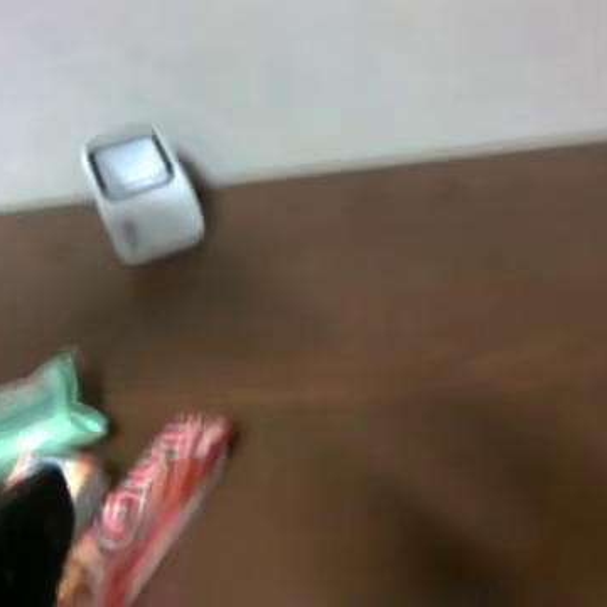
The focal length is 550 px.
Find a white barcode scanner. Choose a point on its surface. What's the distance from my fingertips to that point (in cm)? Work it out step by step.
Where the fingertips would meet: at (334, 502), depth ~ 9.5 cm
White barcode scanner: at (140, 184), depth ~ 51.1 cm
Ahead = object depth - fingertip depth = 51.1 - 9.5 = 41.6 cm
Right of the fingertips ~ -18.2 cm
Down from the fingertips ~ -14.4 cm
Distance = sqrt(ahead**2 + right**2 + down**2) = sqrt(41.6**2 + (-18.2)**2 + (-14.4)**2) = 47.6 cm
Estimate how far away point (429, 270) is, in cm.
46.8
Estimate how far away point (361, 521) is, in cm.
30.2
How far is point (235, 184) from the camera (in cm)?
63.5
